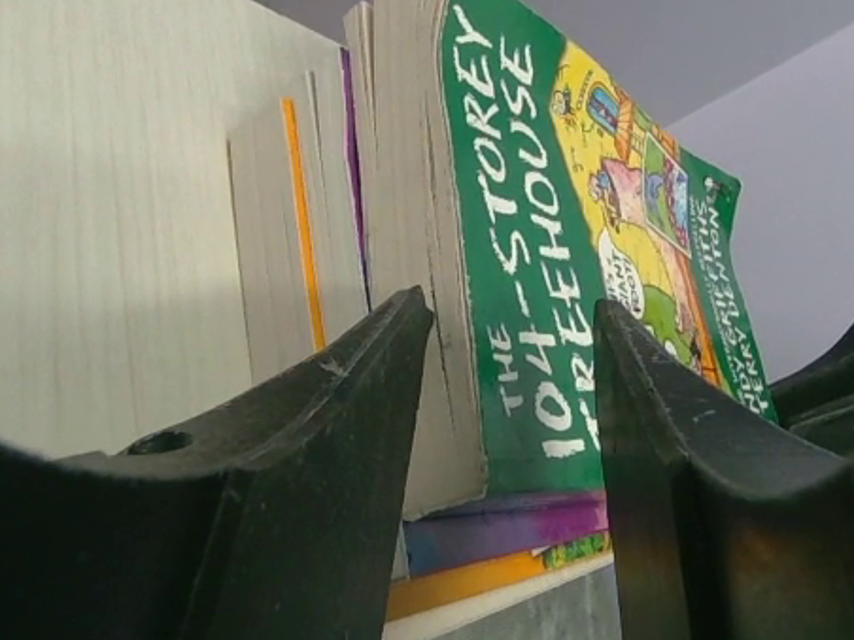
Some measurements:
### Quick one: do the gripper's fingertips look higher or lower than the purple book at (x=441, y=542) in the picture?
Higher.

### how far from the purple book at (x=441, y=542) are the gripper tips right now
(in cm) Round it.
Around 5 cm.

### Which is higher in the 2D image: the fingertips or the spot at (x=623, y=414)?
The fingertips.

